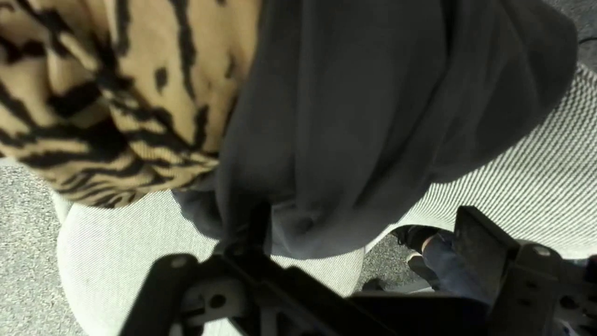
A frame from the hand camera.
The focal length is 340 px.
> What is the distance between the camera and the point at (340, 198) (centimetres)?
Looks like 12.3 cm.
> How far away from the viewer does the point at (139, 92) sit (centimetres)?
Close to 8.7 cm.
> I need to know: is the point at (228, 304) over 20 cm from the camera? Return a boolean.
False
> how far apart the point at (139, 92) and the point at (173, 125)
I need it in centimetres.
roughly 1.2 cm
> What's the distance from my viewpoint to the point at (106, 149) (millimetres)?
I'd say 94 mm.
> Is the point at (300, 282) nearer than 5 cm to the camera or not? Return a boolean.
False
